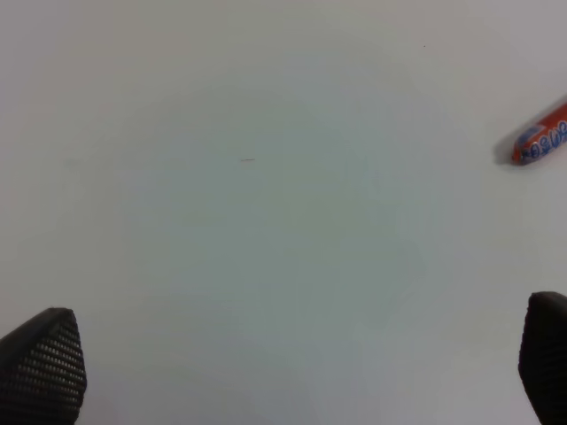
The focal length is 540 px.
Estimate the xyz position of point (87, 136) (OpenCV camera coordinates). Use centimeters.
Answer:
(-16.9, -6.5, 46.3)

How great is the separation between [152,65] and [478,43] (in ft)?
1.048

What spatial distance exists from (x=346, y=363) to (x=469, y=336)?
0.089 m

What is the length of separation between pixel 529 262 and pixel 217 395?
0.249 m

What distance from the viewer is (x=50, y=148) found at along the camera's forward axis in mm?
455

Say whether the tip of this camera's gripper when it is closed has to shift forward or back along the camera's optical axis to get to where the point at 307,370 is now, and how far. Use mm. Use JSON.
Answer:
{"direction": "forward", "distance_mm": 241}

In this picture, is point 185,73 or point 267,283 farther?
point 185,73

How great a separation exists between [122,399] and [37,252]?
0.432ft

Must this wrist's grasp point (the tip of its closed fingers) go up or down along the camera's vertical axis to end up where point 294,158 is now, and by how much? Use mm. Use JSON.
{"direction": "up", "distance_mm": 74}

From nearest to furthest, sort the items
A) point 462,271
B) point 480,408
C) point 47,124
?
point 480,408 < point 462,271 < point 47,124

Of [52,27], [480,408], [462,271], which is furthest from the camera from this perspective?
[52,27]

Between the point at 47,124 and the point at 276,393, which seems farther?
the point at 47,124

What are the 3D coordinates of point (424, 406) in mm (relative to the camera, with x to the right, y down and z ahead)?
(89, 124, 350)

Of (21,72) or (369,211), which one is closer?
(369,211)

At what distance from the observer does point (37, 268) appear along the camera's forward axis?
0.395 m

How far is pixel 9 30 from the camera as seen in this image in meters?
0.530

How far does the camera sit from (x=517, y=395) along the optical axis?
35.6 centimetres

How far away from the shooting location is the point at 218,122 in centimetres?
47.7

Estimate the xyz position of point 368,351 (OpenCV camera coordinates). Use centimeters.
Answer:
(5.6, 9.4, 36.9)

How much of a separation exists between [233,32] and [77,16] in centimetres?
15.7

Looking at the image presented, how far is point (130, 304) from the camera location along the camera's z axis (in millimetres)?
382

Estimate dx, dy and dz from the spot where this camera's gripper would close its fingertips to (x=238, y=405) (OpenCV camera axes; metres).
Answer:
(-0.034, 0.094, 0.227)

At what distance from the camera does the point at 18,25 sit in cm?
53.5

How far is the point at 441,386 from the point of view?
358 mm

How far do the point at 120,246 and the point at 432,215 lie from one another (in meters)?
0.243

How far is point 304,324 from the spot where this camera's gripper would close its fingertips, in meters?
0.263

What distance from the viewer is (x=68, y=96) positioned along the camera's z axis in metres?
0.487
